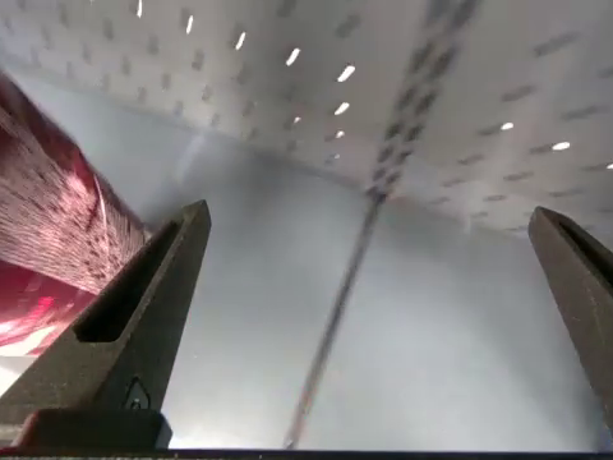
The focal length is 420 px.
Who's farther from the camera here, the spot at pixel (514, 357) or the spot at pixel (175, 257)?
The spot at pixel (514, 357).
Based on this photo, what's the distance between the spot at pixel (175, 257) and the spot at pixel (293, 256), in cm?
Approximately 16.5 cm.
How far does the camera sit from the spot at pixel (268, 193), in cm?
Approximately 27.1 cm.
